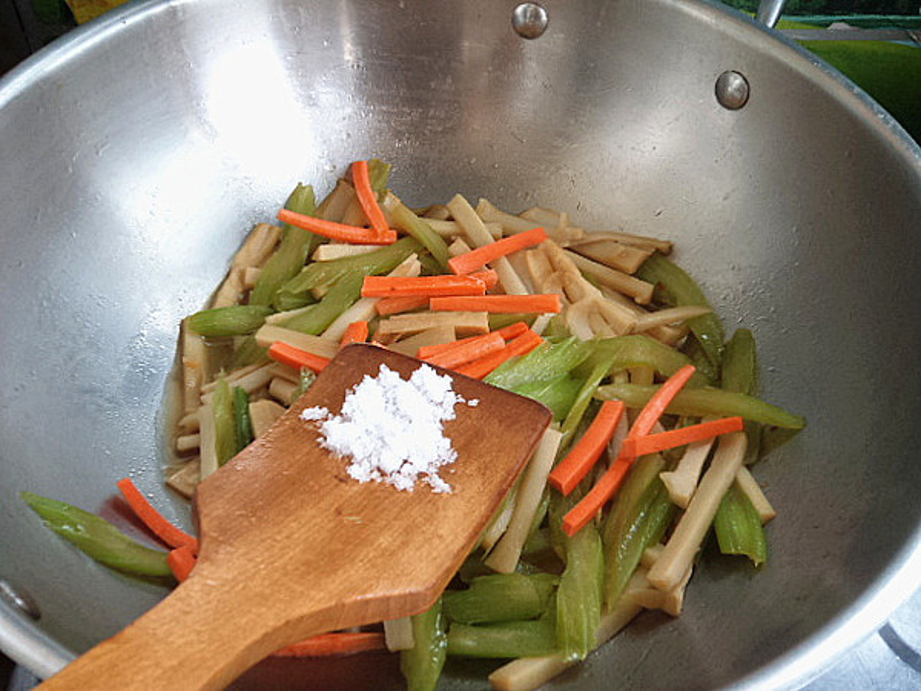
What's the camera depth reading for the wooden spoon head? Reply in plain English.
Maybe 35.1 cm.

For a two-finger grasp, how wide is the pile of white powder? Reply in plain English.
Roughly 4.4 cm.

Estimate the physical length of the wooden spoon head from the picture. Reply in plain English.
It comes to about 10.2 cm.

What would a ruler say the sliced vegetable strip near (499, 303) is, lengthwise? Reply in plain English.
It's 4.4 cm long.

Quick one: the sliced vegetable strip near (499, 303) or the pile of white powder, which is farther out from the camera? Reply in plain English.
That's the sliced vegetable strip.

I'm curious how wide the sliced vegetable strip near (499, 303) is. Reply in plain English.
It's about 0.6 cm across.

